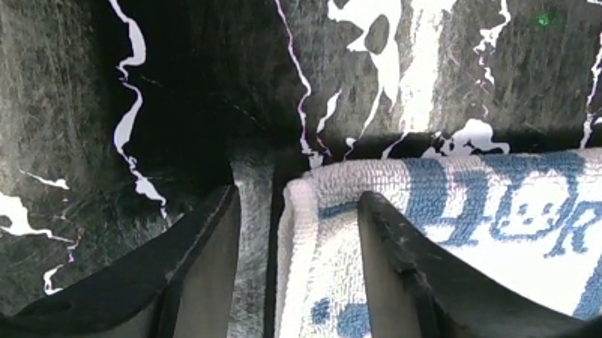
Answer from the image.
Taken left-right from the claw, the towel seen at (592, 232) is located 9.0 centimetres to the right.
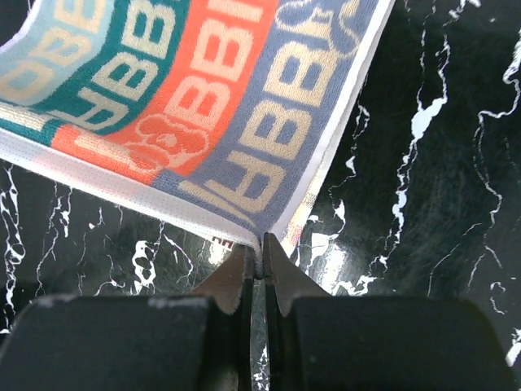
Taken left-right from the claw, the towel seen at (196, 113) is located 4.4 centimetres to the left.
